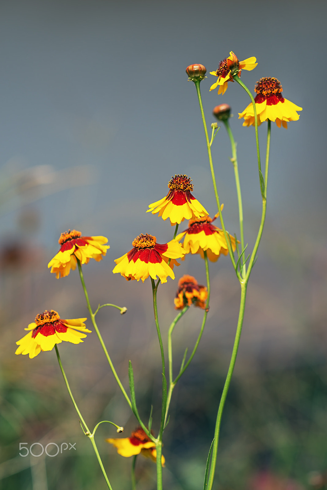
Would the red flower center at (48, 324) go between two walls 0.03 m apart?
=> yep
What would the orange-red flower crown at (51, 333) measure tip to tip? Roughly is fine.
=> 0.03 m
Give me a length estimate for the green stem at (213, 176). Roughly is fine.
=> 0.08 m
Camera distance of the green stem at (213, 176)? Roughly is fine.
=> 0.19 m
